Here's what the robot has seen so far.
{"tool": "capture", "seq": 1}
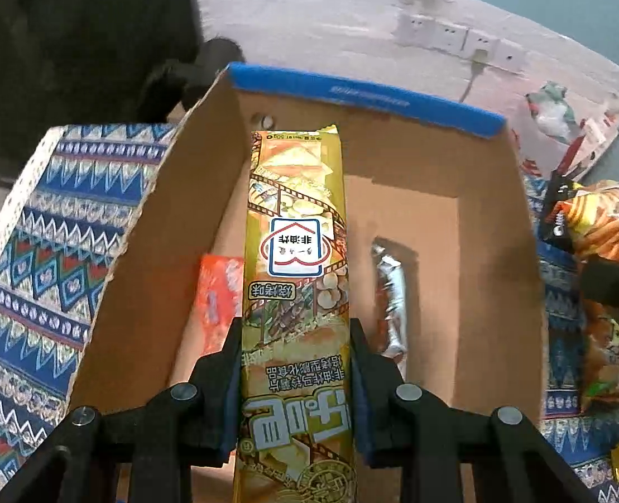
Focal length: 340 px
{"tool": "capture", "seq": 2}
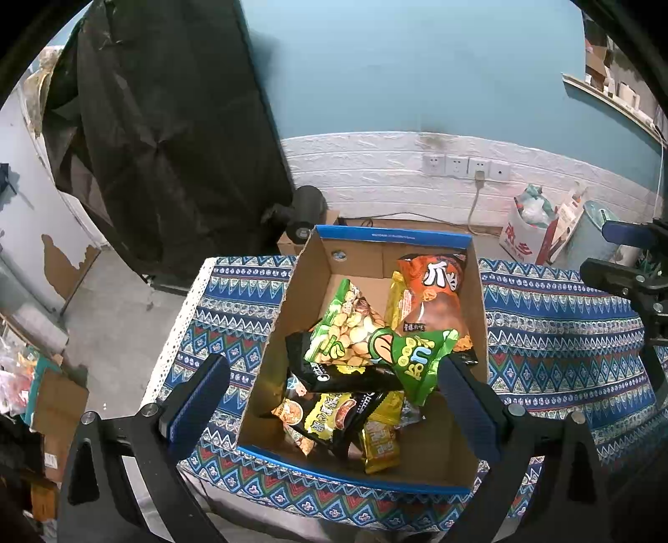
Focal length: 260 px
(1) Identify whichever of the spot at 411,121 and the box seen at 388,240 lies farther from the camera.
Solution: The spot at 411,121, it's more distant.
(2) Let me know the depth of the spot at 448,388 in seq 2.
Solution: Estimated at 91 millimetres.
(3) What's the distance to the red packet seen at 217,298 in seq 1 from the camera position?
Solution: Depth: 235 millimetres.
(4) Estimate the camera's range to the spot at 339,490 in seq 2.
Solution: It's 231 millimetres away.
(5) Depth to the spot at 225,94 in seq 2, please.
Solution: 505 millimetres, roughly.
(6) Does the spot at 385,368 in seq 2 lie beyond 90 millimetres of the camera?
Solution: Yep
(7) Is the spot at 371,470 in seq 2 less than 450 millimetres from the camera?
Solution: Yep
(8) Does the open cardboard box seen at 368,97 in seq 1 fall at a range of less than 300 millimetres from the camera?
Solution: Yep
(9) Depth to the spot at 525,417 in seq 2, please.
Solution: Around 55 millimetres.
